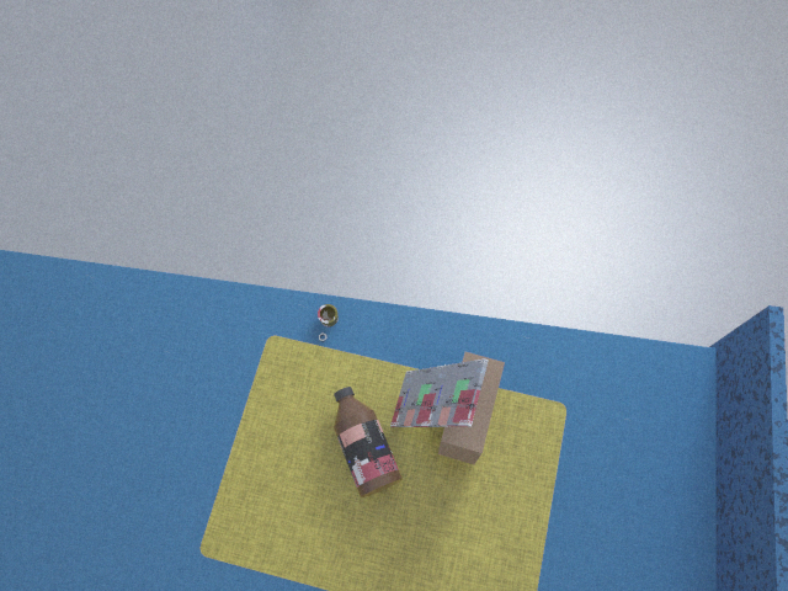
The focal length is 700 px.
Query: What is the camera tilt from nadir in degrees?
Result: 20°
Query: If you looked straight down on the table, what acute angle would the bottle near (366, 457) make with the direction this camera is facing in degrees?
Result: 18°
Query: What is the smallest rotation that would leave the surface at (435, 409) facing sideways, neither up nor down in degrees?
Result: 30°
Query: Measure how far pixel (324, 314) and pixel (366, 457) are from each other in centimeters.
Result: 26.6 cm
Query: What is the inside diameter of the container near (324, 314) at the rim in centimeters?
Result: 2.6 cm
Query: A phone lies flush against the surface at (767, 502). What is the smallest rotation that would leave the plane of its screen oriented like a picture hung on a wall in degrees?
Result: 0°
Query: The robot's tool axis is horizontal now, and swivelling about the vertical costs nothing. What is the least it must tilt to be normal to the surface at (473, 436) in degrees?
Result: 90°
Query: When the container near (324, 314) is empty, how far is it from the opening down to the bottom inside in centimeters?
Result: 2.0 cm
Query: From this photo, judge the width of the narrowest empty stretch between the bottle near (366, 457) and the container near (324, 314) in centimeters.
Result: 11.8 cm
